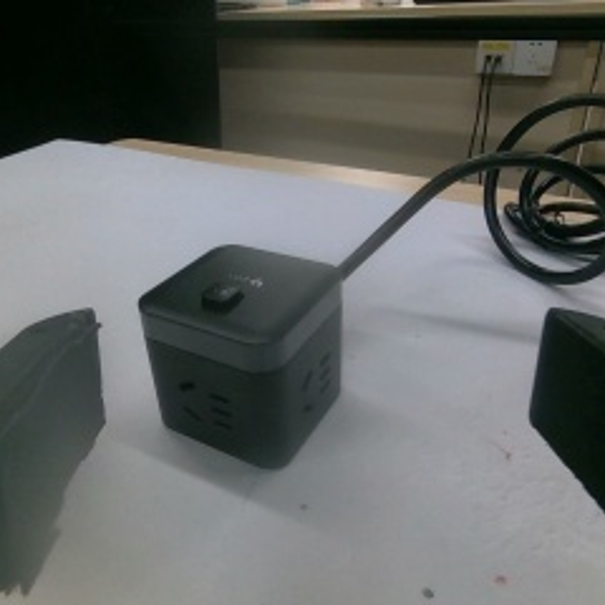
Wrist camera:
the black power cube span across (centimeters) = 7.3
depth to the black power cube (centimeters) = 18.1
